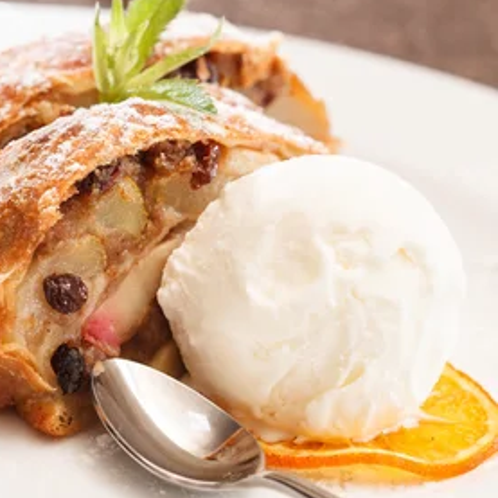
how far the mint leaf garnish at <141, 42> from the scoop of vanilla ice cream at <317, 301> ~6.5 cm
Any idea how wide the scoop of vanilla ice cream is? Approximately 5.5 cm.
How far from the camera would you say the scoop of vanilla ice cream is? About 44.4 cm.
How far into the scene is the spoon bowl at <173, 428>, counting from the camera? It's 43.0 cm away.
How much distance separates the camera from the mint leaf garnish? I'd say 47.7 cm.
